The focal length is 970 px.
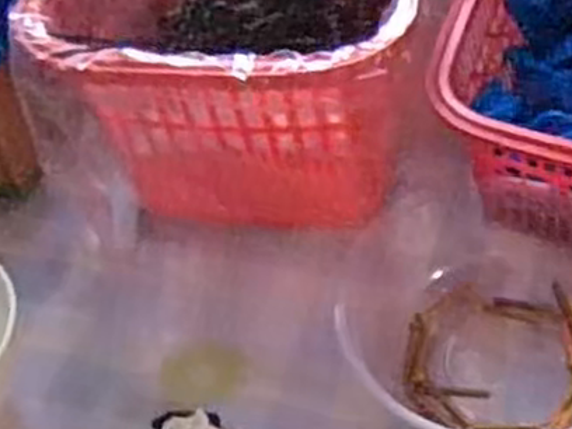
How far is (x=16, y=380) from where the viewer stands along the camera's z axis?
392mm

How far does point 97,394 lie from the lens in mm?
390

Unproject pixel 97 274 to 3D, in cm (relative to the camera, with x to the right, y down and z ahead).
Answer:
(-7.9, 2.4, 43.1)

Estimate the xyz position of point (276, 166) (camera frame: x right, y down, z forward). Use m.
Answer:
(-0.003, -0.020, 0.395)

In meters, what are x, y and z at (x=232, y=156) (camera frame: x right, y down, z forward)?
(-0.021, -0.024, 0.394)

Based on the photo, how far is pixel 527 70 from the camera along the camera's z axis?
0.442m

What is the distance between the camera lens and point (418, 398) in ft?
1.170

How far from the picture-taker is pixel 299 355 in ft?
1.285

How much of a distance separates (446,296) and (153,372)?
0.118m

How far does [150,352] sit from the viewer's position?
0.402m

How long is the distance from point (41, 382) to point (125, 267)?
0.060 meters

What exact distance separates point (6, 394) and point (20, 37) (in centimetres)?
13.0

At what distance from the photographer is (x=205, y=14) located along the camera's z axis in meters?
0.481

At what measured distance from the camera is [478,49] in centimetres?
42.5

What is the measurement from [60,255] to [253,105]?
0.126 meters

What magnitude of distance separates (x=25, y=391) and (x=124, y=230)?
0.269 feet

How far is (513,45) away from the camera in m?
0.454
